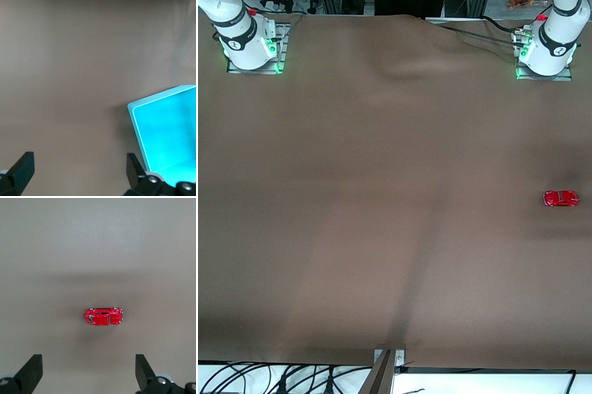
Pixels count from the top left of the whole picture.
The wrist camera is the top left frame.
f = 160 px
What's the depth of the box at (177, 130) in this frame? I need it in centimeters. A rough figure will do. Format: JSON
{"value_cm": 61}
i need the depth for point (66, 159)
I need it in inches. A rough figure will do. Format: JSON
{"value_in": 24}
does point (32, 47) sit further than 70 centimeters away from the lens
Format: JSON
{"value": false}
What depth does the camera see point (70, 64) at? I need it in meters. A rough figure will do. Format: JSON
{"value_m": 0.55}
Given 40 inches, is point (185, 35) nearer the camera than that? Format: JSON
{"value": true}
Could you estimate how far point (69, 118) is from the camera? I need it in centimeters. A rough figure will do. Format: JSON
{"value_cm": 58}
